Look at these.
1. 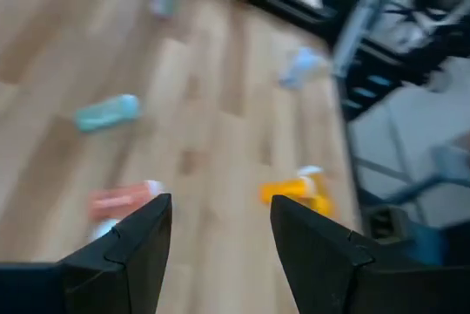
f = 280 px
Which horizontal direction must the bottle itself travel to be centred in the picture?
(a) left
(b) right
b
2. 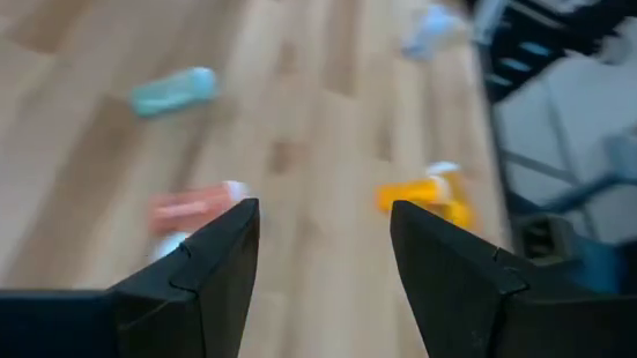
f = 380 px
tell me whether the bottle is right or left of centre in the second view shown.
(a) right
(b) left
b
